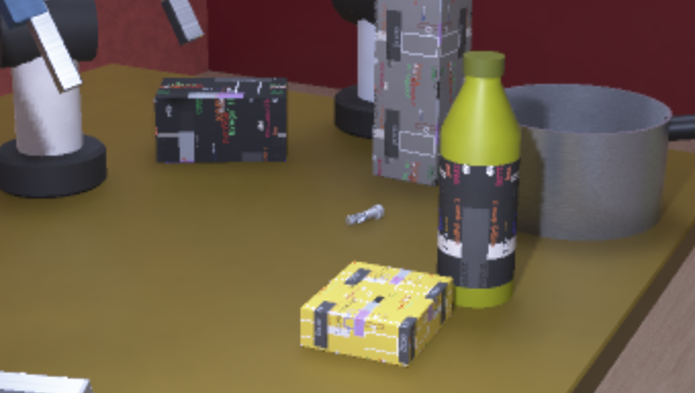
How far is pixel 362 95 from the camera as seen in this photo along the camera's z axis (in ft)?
4.196

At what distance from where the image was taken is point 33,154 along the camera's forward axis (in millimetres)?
1088

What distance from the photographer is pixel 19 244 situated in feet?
3.218

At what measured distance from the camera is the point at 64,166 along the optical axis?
107.4 centimetres

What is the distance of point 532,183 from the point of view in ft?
3.224

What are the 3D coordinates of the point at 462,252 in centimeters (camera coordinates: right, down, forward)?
(8.4, 4.1, 85.1)

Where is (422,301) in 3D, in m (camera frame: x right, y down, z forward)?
(0.052, 0.071, 0.804)

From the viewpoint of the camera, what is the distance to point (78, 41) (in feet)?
3.471

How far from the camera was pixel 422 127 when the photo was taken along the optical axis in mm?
1103

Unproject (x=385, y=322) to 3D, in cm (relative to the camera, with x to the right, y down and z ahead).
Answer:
(2.6, 8.2, 77.5)

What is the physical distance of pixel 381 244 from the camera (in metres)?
0.979

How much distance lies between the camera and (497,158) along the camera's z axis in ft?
2.709
